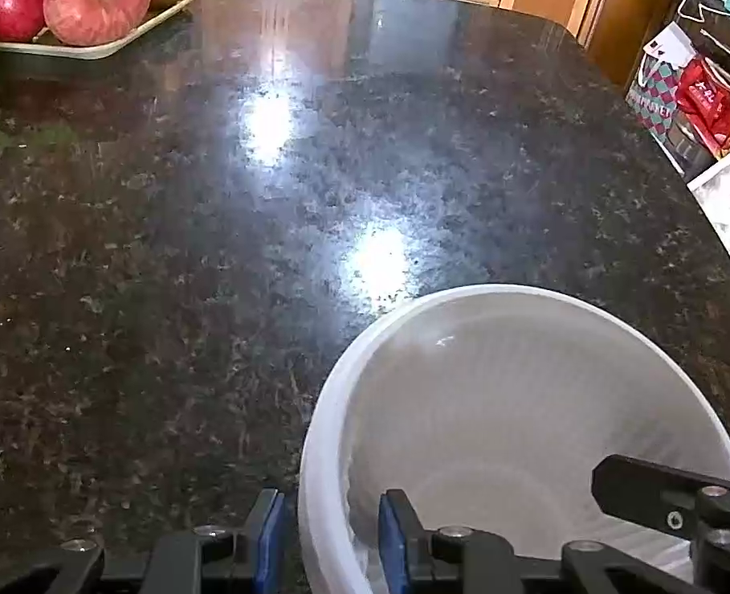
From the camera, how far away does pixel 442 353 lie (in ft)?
0.56

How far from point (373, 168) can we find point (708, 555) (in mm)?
275

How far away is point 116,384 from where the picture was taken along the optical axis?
0.727 ft

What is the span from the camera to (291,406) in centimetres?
22.7

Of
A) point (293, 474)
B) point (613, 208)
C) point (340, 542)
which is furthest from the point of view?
point (613, 208)

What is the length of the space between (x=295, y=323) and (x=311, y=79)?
0.23 meters

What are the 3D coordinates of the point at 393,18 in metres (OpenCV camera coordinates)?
(0.028, -0.261, 0.517)

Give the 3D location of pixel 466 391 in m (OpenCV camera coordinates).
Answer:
(0.031, 0.028, 0.178)

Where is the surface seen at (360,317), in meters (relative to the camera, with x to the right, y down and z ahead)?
(-0.002, 0.009, 0.263)

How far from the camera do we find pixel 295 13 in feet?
1.62

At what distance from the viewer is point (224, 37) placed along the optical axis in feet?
1.46

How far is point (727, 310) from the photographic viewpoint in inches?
12.30

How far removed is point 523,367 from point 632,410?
3.8 centimetres

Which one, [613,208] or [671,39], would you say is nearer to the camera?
[613,208]

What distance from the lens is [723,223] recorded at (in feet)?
4.52

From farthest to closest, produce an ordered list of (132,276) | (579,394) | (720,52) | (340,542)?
1. (720,52)
2. (132,276)
3. (579,394)
4. (340,542)

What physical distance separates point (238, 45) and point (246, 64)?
0.04 metres

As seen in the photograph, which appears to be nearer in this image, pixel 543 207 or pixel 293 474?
pixel 293 474

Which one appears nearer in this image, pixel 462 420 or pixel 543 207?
pixel 462 420

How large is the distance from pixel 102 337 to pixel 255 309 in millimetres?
68

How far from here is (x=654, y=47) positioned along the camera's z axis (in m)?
2.23

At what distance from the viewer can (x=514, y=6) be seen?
2.44m
